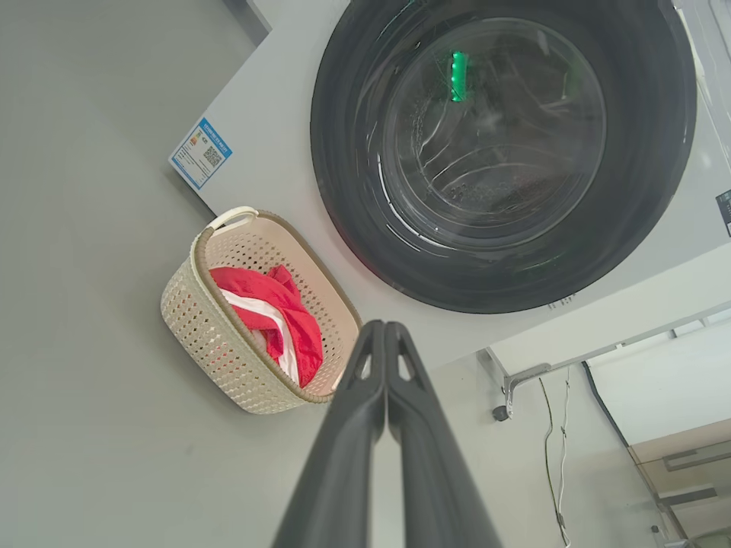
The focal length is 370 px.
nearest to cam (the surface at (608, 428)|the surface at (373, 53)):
the surface at (373, 53)
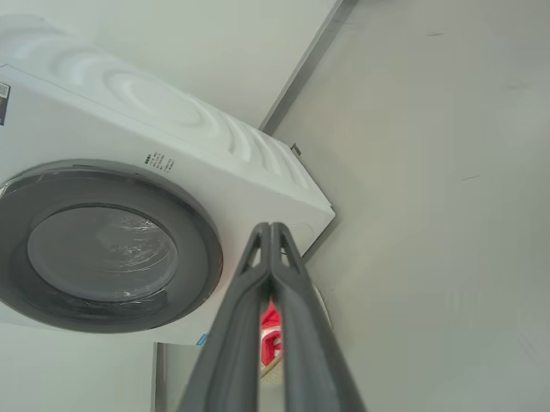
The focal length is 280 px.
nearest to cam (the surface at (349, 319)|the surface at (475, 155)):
the surface at (475, 155)
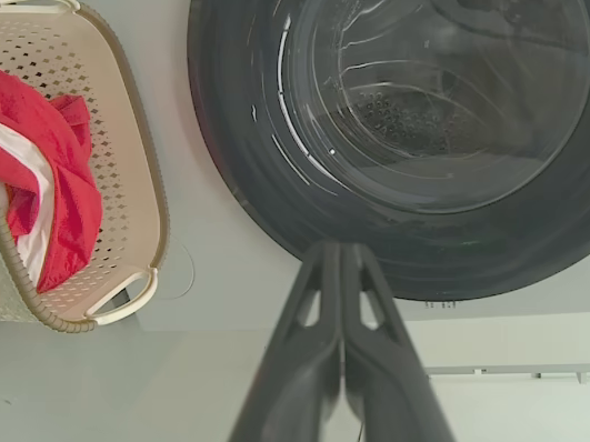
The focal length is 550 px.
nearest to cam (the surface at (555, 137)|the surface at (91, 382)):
the surface at (555, 137)
